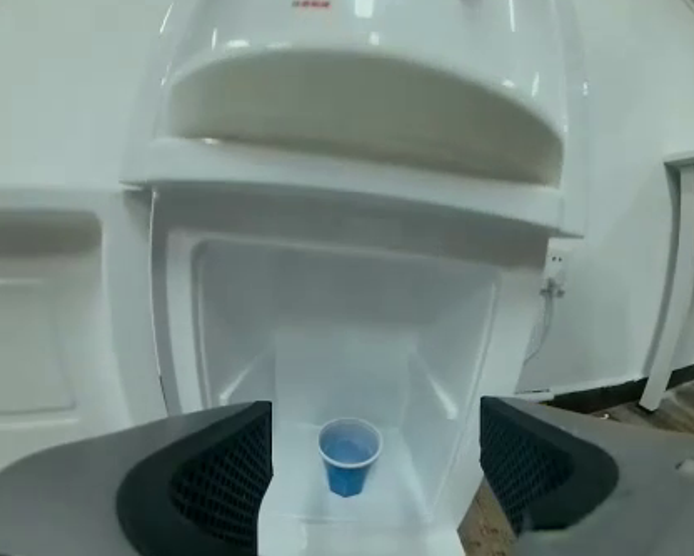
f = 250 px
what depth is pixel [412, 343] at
0.341 m from the camera.
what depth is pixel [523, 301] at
0.169 m from the camera.
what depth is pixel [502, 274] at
0.165 m from the camera.
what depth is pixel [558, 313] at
0.421 m from the camera.
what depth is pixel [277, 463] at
0.292 m from the camera.
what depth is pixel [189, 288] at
0.175 m from the camera.
